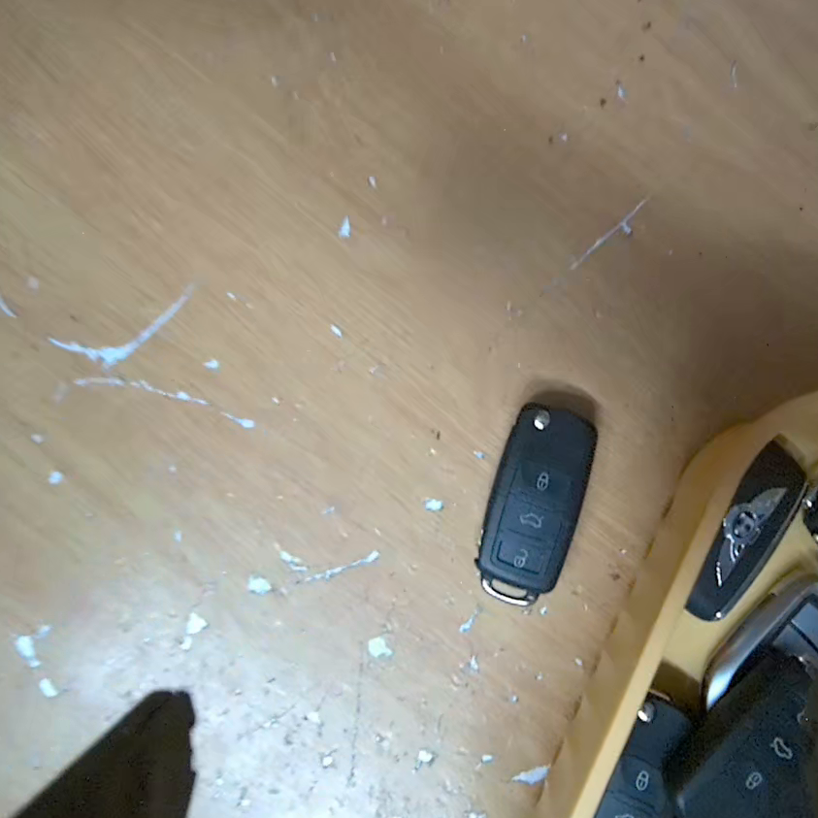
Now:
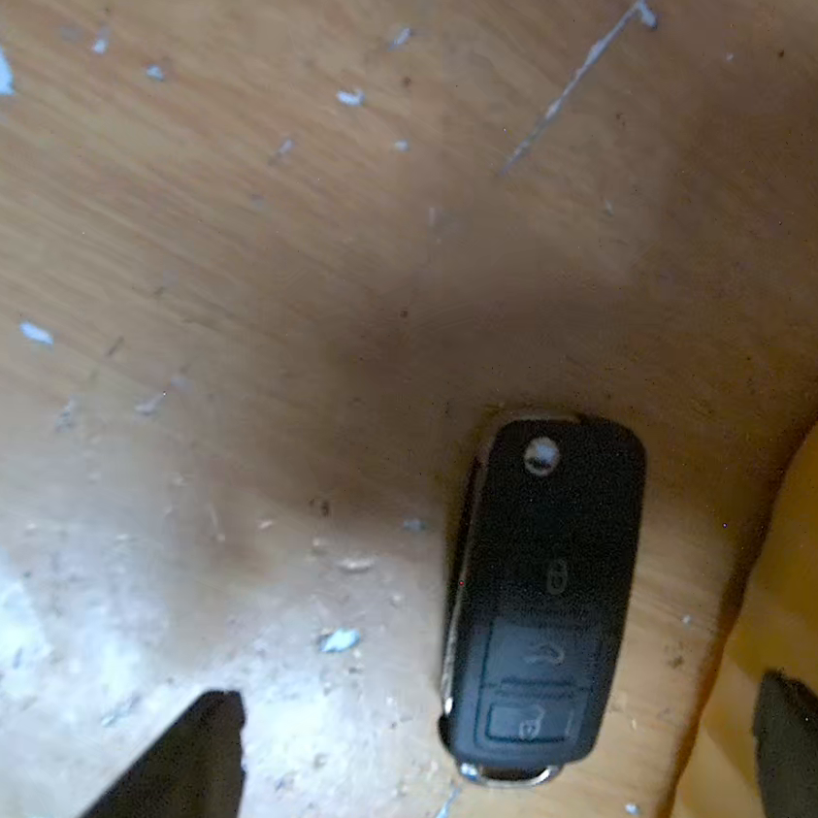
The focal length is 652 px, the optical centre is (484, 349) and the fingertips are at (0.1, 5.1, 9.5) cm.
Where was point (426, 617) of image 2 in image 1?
[479, 504]
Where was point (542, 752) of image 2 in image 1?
[525, 577]
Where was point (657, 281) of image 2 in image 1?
[623, 357]
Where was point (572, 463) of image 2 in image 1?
[557, 425]
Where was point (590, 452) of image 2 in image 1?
[567, 424]
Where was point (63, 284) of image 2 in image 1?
[349, 312]
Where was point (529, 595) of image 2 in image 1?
[527, 487]
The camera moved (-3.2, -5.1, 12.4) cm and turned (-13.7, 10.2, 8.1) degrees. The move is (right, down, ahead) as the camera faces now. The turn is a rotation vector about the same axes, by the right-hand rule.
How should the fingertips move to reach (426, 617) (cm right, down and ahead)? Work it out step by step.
Match in image 1: (479, 504)
Lens distortion: small
Without the rotation = (479, 504) rotated by (13.7, -10.2, -8.1) degrees = (374, 354)
Shift in y = 354 - 617 = -263 px
Pixels from centre = 354 - 349 = 5 px
Depth = (focal length · move down - pixels from centre · move ahead) / shift = (652 · (-5.1) - 5 · 12.4) / (-263) = (-3325.2 - 62) / (-263) = -3387.2 / (-263) = 12.9 cm
Right of the camera ≈ -1.1 cm
Down from the camera ≈ 5.0 cm
From the fingertips = (right, down, depth) - fingertips = (-1.1, 5.0, 12.9) - (0.1, 5.1, 9.5) = (-1.2, -0.1, 3.4) cm
Between the fingers? no
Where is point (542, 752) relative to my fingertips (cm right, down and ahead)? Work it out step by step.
Match in image 1: (525, 577)
Lens distortion: small
Without the rotation = (525, 577) rotated by (13.7, -10.2, -8.1) degrees = (429, 413)
Shift in y = 413 - 752 = -339 px
Pixels from centre = 413 - 349 = 64 px
Depth = (focal length · move down - pixels from centre · move ahead) / shift = (652 · (-5.1) - 64 · 12.4) / (-339) = (-3325.2 - 793.6) / (-339) = -4118.8 / (-339) = 12.1 cm
Right of the camera ≈ 1.1 cm
Down from the camera ≈ 6.9 cm
From the fingertips = (right, down, depth) - fingertips = (1.1, 6.9, 12.1) - (0.1, 5.1, 9.5) = (1.0, 1.8, 2.6) cm
Between the fingers? no
